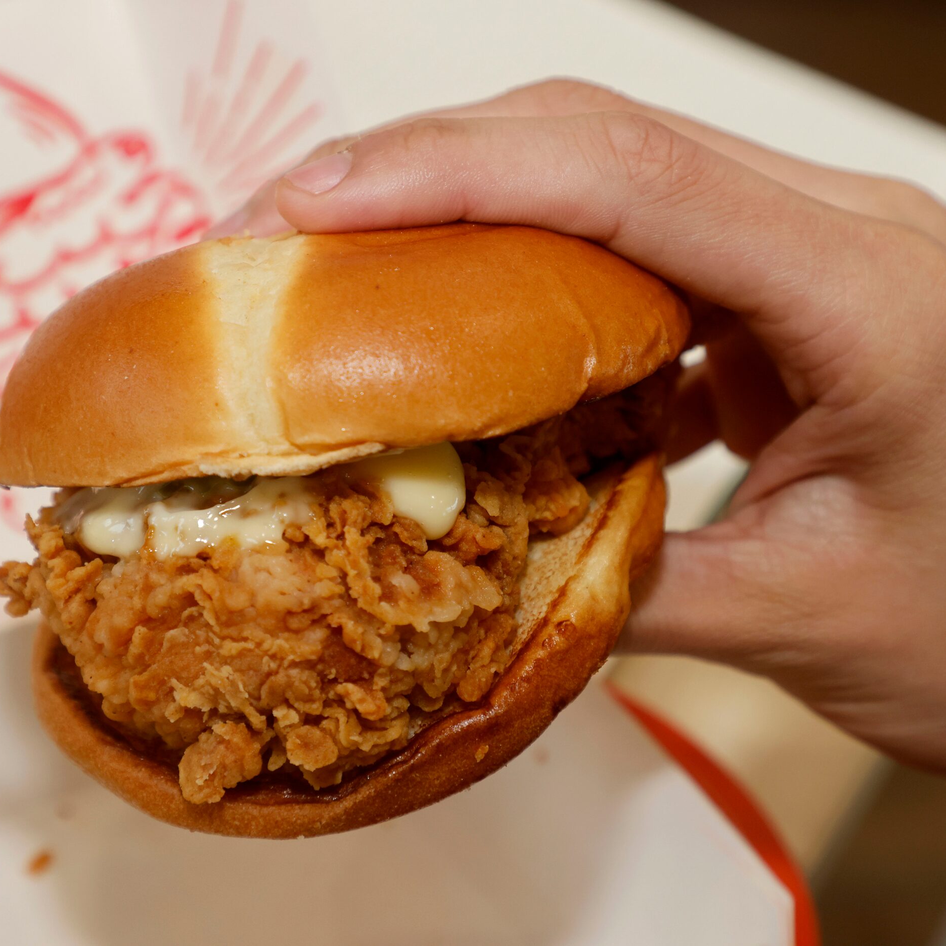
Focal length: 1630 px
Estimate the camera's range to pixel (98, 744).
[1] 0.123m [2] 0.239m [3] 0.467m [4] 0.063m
[2] 0.239m
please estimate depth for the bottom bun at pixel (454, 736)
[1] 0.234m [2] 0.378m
[1] 0.234m
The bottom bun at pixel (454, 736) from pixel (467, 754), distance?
0.003m
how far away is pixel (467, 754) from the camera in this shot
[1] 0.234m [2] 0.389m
[1] 0.234m
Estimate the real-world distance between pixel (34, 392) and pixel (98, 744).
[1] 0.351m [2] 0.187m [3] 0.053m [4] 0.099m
[3] 0.053m
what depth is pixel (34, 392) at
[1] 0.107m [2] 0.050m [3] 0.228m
[3] 0.228m
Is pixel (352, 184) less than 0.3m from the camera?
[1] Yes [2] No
[1] Yes
